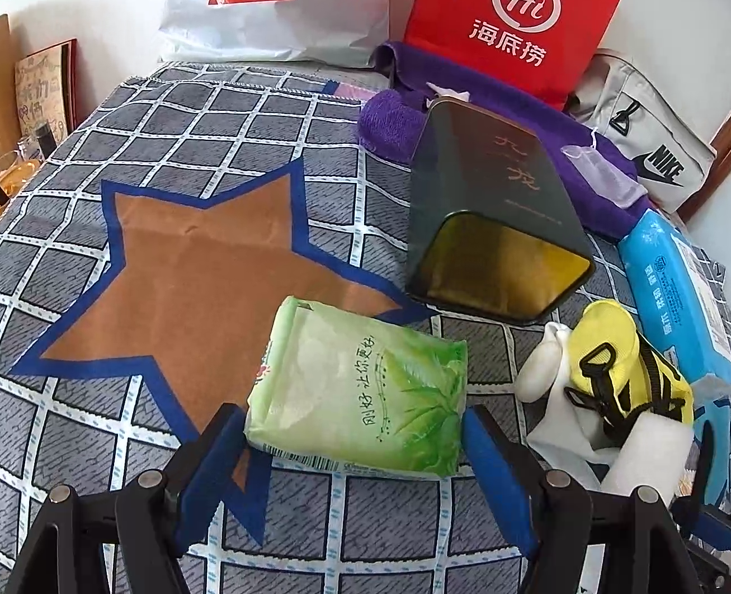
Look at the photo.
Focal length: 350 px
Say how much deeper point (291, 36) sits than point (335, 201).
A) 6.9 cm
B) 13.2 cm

A

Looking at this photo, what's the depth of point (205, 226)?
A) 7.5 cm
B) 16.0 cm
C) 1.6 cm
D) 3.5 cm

B

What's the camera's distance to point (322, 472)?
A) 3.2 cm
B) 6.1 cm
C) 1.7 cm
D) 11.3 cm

D

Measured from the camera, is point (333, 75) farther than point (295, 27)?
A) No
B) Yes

B

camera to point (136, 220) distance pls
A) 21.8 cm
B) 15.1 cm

B

